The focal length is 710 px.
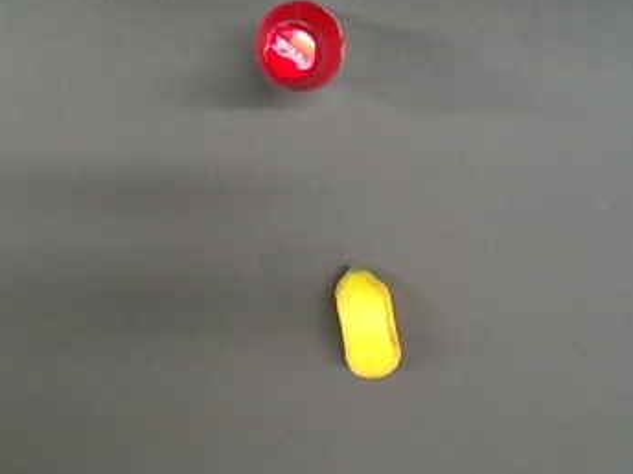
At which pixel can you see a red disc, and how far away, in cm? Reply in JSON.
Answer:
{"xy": [302, 45], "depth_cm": 33.5}

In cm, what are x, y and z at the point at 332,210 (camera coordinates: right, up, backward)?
(1.2, 2.0, -54.2)

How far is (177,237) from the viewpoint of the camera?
550 millimetres

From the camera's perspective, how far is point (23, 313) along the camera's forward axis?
1.869 ft

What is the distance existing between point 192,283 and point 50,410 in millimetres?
173

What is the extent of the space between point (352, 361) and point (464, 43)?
244 mm

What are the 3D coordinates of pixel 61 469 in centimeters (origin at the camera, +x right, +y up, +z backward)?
(-22.4, -20.4, -61.0)

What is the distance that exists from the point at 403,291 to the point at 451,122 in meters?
0.135

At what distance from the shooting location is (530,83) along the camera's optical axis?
0.514 metres

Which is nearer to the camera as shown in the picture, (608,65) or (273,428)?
(608,65)

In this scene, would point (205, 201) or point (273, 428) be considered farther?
point (273, 428)

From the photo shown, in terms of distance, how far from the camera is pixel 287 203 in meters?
0.541

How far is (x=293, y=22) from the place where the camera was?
0.341 meters

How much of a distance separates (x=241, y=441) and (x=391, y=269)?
0.198 meters

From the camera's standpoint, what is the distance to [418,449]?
0.599 m

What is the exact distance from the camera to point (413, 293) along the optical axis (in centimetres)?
55.9

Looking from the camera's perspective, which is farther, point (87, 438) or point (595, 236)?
point (87, 438)

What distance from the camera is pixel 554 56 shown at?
0.509 metres
